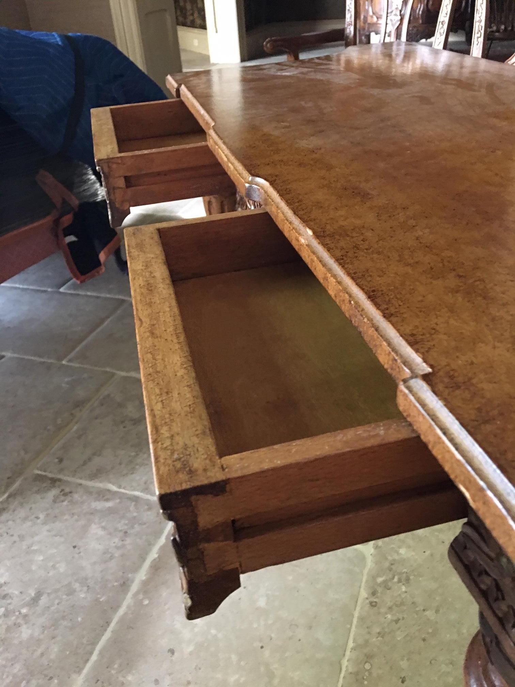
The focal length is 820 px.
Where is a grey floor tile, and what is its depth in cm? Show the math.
Pixel: (239, 630)
Edges: (91, 666), (353, 608)
Span in pixels = √((353 - 91)² + (666 - 608)²) = 268 px
Physical span ≈ 40.0 cm
Depth = focal length · physical span / span in pixels = 820 · 40.0 / 268 = 122.4 cm
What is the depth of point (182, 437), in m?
0.77
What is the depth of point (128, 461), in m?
1.52
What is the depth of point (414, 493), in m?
0.83
